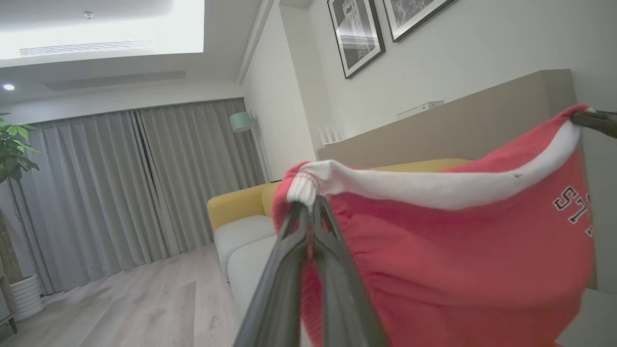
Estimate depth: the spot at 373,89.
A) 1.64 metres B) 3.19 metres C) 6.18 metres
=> A) 1.64 metres
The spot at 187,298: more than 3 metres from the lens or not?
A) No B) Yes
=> A) No
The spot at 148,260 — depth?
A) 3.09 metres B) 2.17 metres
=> A) 3.09 metres
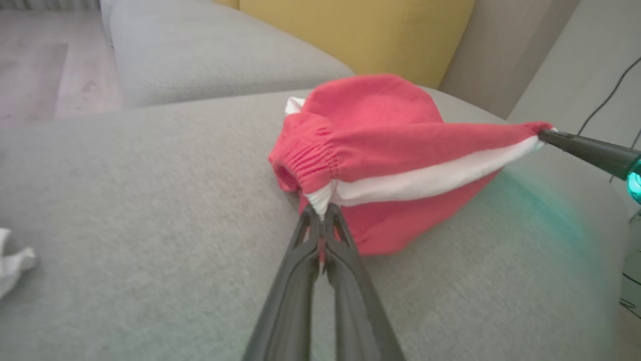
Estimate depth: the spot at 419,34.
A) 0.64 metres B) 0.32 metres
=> A) 0.64 metres
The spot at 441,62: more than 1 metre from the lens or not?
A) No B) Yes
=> A) No
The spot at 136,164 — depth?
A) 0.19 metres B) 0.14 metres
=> A) 0.19 metres
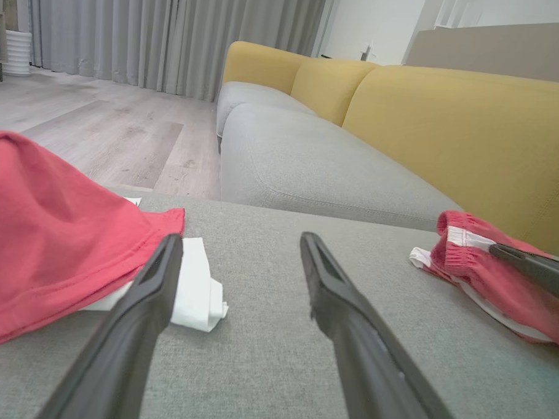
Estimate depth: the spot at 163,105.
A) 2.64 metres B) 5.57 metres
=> A) 2.64 metres
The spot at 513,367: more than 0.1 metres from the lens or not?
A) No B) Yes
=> B) Yes
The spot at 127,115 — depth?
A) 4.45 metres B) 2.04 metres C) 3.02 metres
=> B) 2.04 metres
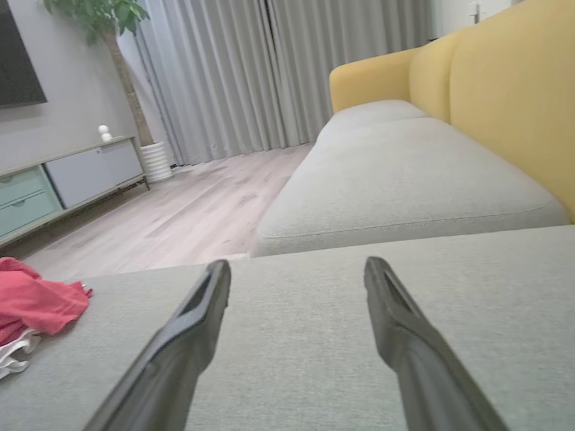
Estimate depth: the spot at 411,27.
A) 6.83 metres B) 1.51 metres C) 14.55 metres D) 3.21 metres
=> D) 3.21 metres
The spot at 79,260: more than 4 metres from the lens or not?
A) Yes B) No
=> B) No
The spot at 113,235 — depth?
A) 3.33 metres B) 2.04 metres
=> B) 2.04 metres
